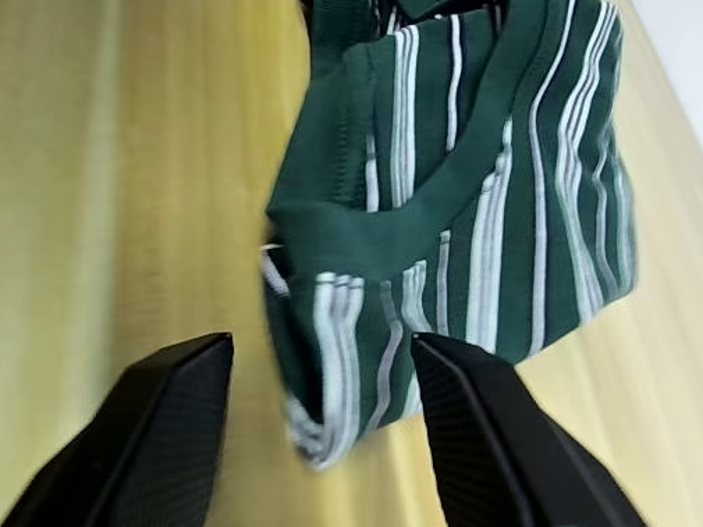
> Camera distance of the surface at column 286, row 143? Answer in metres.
0.159
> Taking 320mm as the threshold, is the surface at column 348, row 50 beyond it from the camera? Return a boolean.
False
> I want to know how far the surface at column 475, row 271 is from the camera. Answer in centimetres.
16.9
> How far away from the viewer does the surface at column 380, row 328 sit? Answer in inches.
5.1
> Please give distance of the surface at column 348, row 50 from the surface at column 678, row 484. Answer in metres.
0.283
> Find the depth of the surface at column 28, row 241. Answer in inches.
3.8
